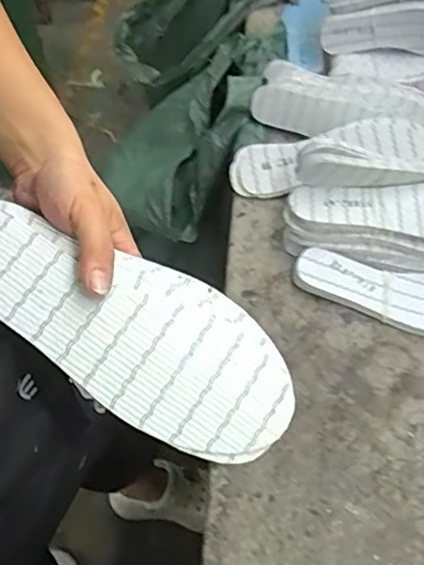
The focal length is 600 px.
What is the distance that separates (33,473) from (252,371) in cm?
28.7

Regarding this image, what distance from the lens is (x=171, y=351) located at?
0.377 metres

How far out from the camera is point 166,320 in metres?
0.380

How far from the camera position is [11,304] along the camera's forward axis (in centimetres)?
38.2

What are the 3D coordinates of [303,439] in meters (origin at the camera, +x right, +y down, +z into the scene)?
(0.096, 0.161, 0.635)

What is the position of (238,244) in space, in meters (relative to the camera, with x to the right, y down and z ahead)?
(0.034, -0.050, 0.780)

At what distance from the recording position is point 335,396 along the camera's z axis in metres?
0.660

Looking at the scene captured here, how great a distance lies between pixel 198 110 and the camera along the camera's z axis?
1047mm

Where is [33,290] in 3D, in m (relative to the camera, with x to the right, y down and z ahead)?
(-0.114, 0.005, 0.383)

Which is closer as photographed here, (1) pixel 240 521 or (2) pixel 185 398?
(2) pixel 185 398

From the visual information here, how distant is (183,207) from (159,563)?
2.264 feet

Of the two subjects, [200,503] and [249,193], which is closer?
[249,193]

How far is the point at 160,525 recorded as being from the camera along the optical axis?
1217mm

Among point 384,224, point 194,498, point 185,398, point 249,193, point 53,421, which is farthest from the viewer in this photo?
point 194,498

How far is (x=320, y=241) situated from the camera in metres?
0.735

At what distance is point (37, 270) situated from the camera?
0.385 m

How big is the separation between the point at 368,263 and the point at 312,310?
90 millimetres

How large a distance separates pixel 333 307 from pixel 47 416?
0.355 meters

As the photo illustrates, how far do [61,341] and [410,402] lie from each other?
423 millimetres

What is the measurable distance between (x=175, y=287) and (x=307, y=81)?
583 mm

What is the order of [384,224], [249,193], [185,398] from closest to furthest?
[185,398] < [384,224] < [249,193]

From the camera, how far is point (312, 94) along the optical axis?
84.4 cm

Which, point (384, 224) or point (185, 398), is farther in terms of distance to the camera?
point (384, 224)
